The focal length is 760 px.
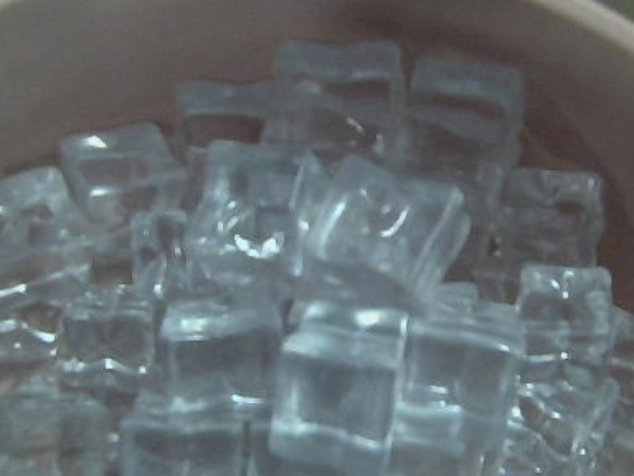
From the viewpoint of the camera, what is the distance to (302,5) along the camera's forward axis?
0.404 feet

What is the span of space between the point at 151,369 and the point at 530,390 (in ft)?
0.258

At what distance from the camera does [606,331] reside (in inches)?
6.09

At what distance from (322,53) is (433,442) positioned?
81 millimetres

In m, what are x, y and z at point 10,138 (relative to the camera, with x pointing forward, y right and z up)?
(0.148, -0.059, 0.019)

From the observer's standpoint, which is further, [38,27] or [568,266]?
[568,266]

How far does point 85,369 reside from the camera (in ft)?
0.546

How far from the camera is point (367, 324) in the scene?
14.4cm

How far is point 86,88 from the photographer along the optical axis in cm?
14.5

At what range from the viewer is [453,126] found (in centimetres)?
14.4

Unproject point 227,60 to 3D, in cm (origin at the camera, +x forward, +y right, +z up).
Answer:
(14.8, -1.7, 3.4)

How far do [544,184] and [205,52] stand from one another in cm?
7.2

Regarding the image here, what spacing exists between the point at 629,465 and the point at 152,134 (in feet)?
0.403

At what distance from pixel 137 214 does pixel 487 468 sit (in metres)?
0.091

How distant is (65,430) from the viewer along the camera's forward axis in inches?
6.60

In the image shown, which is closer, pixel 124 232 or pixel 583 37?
pixel 583 37

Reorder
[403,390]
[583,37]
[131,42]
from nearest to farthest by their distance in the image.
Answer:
1. [583,37]
2. [131,42]
3. [403,390]

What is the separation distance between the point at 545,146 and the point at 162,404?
94 mm

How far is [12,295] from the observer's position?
16.2 cm

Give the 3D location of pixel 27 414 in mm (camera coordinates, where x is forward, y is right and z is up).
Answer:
(169, -64, -39)

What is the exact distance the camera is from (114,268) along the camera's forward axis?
0.536 ft

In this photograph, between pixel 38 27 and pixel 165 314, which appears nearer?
pixel 38 27

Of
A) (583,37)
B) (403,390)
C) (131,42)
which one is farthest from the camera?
(403,390)
